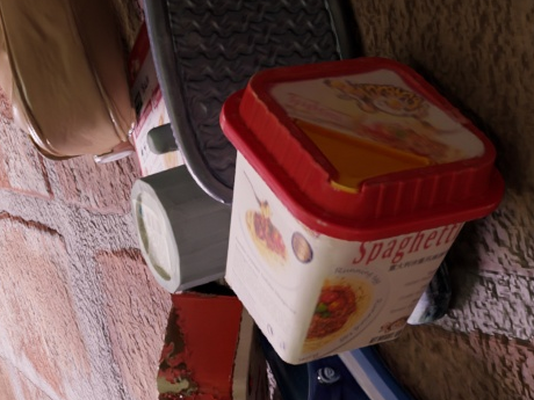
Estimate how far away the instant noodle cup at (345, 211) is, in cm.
53.6
